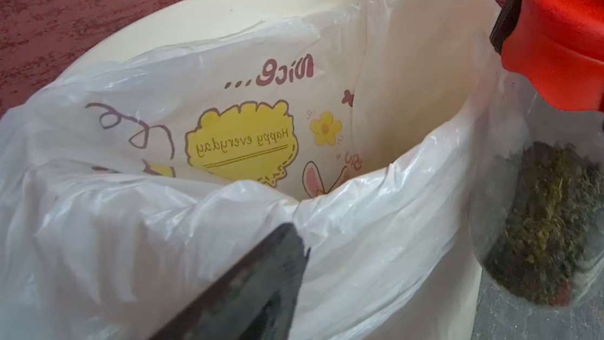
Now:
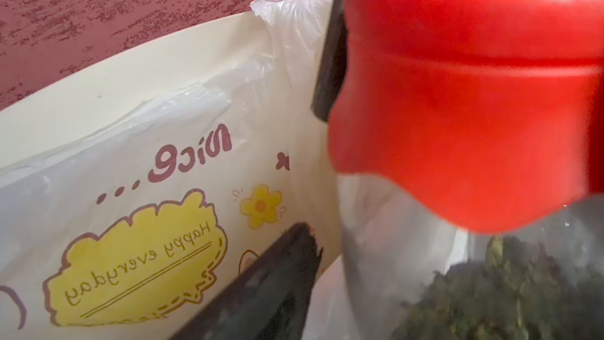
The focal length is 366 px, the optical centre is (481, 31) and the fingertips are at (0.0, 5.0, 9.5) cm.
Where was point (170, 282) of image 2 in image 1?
[257, 165]
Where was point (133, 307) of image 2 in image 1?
[234, 173]
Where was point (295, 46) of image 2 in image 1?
[377, 2]
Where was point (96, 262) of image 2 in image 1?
[216, 132]
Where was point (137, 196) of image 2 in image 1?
[247, 92]
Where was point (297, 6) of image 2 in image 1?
out of view
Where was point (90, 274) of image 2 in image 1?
[211, 139]
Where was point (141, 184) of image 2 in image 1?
[251, 84]
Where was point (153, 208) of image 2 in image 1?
[255, 105]
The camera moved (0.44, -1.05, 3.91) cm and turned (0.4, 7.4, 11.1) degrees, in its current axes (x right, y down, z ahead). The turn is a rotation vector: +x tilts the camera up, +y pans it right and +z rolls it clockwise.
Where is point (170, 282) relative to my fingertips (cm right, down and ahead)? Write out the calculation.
Same point in image 1: (257, 165)
Lens distortion: small, but non-square pixels can throw off triangulation
Depth ≈ 23.7 cm
Right of the camera ≈ -20.2 cm
Down from the camera ≈ 15.3 cm
Offset = (right, down, depth) - fingertips = (-20.2, 15.3, 23.7) - (0.0, 5.0, 9.5) = (-20.2, 10.3, 14.2) cm
Between the fingers? no
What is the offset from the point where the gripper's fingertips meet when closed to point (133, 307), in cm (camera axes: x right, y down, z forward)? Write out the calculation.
Same point in image 1: (234, 173)
Lens distortion: small
Corrected for the turn = (234, 173) rotated by (-0.4, -7.4, -11.1) degrees = (195, 245)
Shift in x = 195 - 133 = 62 px
Pixels from centre = 195 - 481 = -286 px
Depth = (focal length * move right - pixels from centre * move ahead) / shift = (366 * 0.44 - (-286) * 3.91) / 62 = (161.04 - (-1118.26)) / 62 = 1279.3 / 62 = 20.6 cm
Right of the camera ≈ -19.7 cm
Down from the camera ≈ 14.7 cm
Offset = (right, down, depth) - fingertips = (-19.7, 14.7, 20.6) - (0.0, 5.0, 9.5) = (-19.7, 9.7, 11.1) cm
Between the fingers? no
